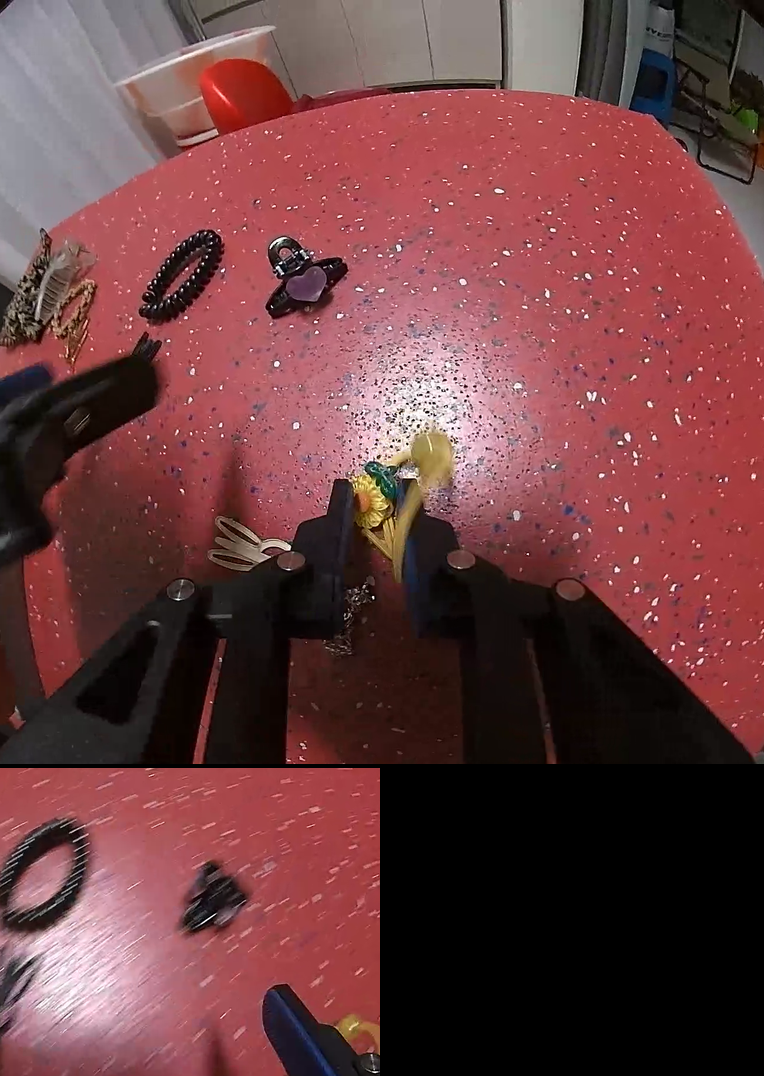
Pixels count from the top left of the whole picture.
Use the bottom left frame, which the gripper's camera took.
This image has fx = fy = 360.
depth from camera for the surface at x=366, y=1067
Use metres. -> 0.077 metres
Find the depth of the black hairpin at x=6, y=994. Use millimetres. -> 146 millimetres
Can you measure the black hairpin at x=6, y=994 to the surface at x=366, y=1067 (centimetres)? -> 14.3 centimetres
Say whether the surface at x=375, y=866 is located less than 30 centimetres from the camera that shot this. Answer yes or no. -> yes
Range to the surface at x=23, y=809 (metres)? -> 0.179 metres
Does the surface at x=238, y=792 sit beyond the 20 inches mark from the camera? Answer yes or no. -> no
